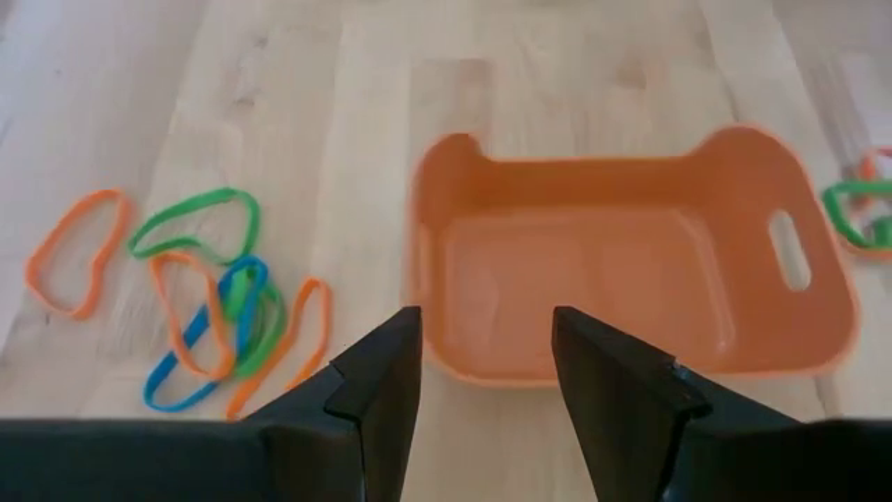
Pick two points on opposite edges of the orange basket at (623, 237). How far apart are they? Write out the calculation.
Physical size ≈ 15.6 cm
Opposite edges: (407, 263), (836, 249)
Size in the image = √((836 − 407)² + (263 − 249)²) = 429 px
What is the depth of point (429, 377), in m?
0.20
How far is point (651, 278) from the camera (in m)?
0.22
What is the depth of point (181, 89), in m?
0.27
